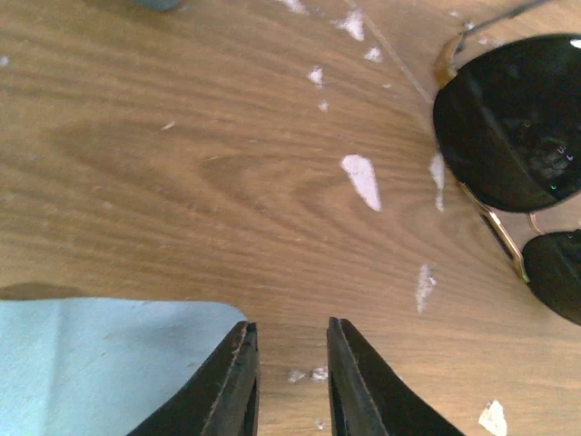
Can you tell if the spot at pixel column 451, row 404 is more than 230mm away from the camera? (yes/no)
=> no
Can you tell if the spot at pixel column 403, row 238 is more than 300mm away from the camera? (yes/no)
=> no
Can you tell if the spot at pixel column 369, row 118 is more than 300mm away from the camera? (yes/no)
=> no
